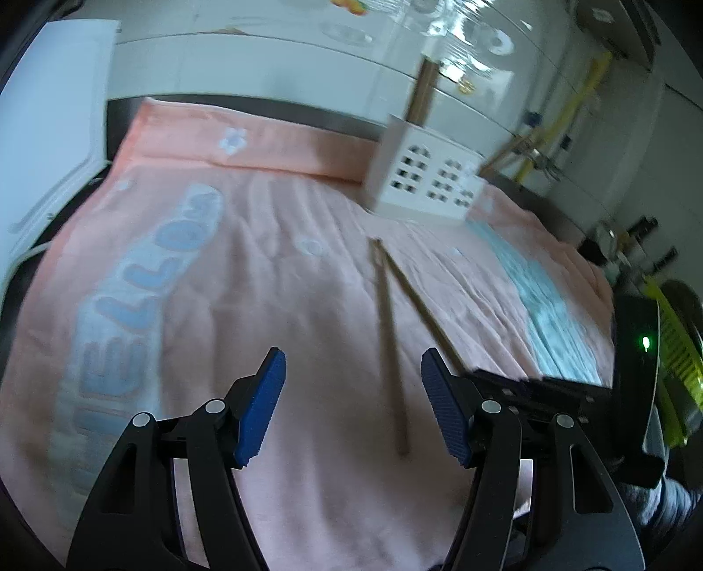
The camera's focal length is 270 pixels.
Query: How far away does pixel x=530, y=95 sit from the point where this was shot?
Result: 417 mm
Query: Quick one: depth of pixel x=408, y=471?
Result: 139 mm
Query: Check which of pixel x=337, y=193 and pixel x=239, y=370 is farther from the camera.
Result: pixel x=337, y=193
Query: From the camera, how far is pixel x=223, y=322?
Result: 177 mm
Query: how far apart pixel x=223, y=322 and pixel x=239, y=370
Result: 40 mm
Query: In this image, is pixel x=440, y=259 over 200 mm away from the camera? (Y/N)
Result: Y
